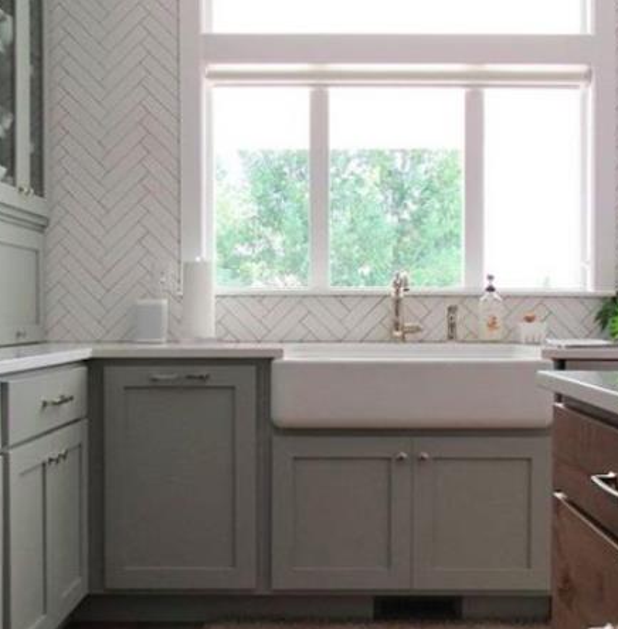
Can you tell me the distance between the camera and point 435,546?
2540 mm

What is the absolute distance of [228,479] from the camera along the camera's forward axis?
258 cm

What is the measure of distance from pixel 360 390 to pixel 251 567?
674 mm

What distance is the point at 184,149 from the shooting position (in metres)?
3.09

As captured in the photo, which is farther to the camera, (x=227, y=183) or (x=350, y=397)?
(x=227, y=183)

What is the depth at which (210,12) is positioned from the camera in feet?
10.3

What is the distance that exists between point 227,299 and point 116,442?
0.76 m

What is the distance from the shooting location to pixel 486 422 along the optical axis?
2.47 meters

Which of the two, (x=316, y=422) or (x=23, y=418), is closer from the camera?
(x=23, y=418)

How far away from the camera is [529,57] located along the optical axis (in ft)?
9.88

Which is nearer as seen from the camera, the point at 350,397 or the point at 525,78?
the point at 350,397

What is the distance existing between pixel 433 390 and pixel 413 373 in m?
0.08

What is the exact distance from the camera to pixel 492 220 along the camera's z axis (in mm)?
3172

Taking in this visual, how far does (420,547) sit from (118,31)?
2.20m

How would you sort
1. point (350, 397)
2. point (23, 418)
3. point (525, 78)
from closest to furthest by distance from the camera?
1. point (23, 418)
2. point (350, 397)
3. point (525, 78)

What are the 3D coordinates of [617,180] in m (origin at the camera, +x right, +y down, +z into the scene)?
(1.20, -0.52, 3.01)

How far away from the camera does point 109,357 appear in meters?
2.58

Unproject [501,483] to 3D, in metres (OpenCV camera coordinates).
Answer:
(0.61, 0.54, 2.52)

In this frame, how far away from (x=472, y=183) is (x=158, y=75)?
1.30 metres

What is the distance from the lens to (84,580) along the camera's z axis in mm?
2566

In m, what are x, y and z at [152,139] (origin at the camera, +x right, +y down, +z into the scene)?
(-0.60, -0.68, 3.10)

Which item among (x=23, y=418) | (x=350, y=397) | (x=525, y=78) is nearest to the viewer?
(x=23, y=418)

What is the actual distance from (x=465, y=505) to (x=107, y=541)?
1.15m
